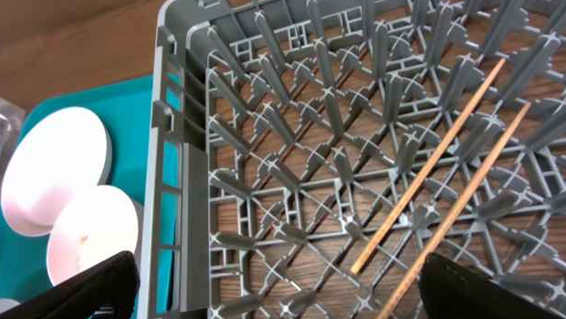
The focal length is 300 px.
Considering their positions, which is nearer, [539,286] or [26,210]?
[539,286]

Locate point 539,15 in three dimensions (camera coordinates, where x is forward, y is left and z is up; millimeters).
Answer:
(306, -262, 147)

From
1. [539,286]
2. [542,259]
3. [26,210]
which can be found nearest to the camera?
[539,286]

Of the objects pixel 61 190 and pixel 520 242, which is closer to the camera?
pixel 520 242

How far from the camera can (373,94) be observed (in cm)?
32.9

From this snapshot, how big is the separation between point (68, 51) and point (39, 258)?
0.357 meters

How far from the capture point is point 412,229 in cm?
26.8

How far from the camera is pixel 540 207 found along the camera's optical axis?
245mm

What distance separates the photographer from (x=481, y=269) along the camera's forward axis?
0.243 metres

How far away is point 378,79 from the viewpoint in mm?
321

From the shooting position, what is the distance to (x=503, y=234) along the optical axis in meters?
0.249

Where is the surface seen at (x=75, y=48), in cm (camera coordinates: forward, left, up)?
(51.7, 37.1, 19.7)

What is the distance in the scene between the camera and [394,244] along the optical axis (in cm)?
27.2

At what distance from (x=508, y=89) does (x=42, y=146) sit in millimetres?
604

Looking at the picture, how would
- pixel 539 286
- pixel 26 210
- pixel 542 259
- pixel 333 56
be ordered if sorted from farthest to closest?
pixel 26 210
pixel 333 56
pixel 542 259
pixel 539 286

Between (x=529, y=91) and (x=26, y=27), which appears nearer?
(x=529, y=91)

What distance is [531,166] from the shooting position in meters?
0.258

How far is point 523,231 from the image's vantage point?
249mm

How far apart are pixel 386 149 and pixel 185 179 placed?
20.6 centimetres

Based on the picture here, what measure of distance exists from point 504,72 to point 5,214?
0.626 m

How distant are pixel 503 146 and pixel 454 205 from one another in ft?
0.220

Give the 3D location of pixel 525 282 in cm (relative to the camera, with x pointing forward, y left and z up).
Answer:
(20.5, -16.7, -8.5)

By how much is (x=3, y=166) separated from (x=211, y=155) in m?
0.359
